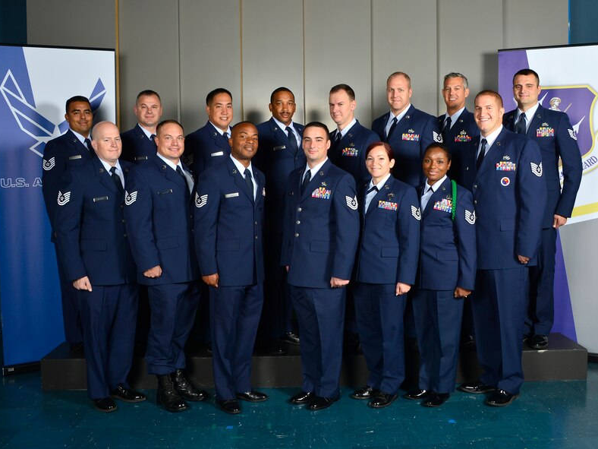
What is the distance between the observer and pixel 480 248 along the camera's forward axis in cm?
399

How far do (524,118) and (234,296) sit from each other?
98.6 inches

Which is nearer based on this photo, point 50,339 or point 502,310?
point 502,310

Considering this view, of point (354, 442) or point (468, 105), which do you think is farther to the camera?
point (468, 105)

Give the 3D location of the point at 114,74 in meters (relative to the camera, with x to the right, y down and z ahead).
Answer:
(-1.52, -1.24, 5.05)

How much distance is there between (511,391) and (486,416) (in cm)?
32

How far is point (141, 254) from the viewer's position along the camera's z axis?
12.6ft

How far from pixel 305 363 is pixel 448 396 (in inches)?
38.0

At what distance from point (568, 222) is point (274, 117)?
254cm

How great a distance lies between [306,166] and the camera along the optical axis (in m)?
3.95

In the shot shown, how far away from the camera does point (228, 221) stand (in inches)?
151

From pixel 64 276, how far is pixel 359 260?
2.38 meters

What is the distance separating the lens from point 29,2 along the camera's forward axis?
543 cm

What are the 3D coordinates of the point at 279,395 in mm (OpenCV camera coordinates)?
(-134, 1181, 4235)

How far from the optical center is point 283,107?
4598 millimetres

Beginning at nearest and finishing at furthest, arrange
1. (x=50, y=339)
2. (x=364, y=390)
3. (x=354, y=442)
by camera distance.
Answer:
(x=354, y=442) < (x=364, y=390) < (x=50, y=339)

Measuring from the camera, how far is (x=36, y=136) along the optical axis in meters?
4.82

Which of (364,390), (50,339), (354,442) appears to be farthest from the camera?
(50,339)

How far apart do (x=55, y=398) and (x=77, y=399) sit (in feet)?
0.57

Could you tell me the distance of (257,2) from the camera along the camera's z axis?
5.59 metres

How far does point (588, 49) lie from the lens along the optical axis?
4.85m

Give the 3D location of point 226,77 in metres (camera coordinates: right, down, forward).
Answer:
(-0.66, -1.34, 5.58)

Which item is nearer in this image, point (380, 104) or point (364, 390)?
point (364, 390)
